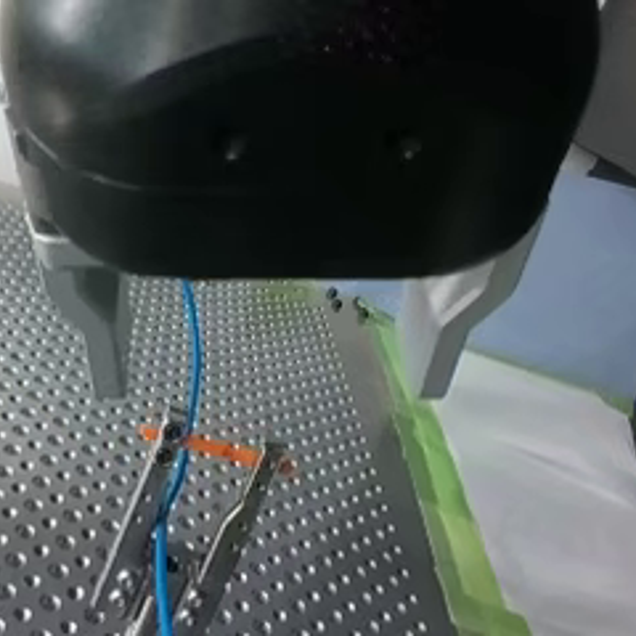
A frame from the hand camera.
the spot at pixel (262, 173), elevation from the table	24.8 cm
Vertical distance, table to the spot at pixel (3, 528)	0.0 cm
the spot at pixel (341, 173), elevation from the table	25.1 cm
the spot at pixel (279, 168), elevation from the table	24.9 cm
